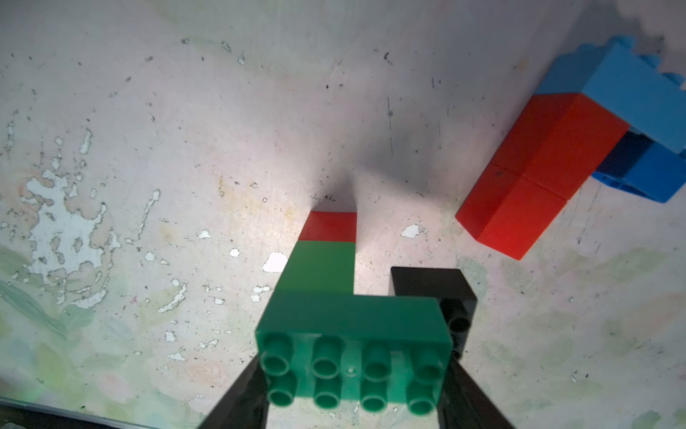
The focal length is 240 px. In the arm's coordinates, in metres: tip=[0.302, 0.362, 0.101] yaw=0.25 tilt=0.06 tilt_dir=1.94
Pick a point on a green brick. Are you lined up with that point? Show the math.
Green brick: pixel (351, 347)
Spot straight below the gripper: (348, 359)
Error right in the picture ≈ 0.001 m
Error up in the picture ≈ 0.024 m
Picture right, in the arm's axes = (cos(yaw), sin(yaw)) = (cos(0.25), sin(0.25)) = (0.969, 0.247)
Picture up, in the arm's axes = (-sin(yaw), cos(yaw)) = (-0.247, 0.969)
Move = error right × picture right + error up × picture up = 0.001 × (0.969, 0.247) + 0.024 × (-0.247, 0.969) = (-0.005, 0.024) m
New position = tip + move = (0.302, 0.362) + (-0.005, 0.024) = (0.297, 0.386) m
Distance to move = √((-0.005)² + 0.024²) = 0.025 m
Lined up (within 0.02 m)? 0.025 ≥ 0.02, so no
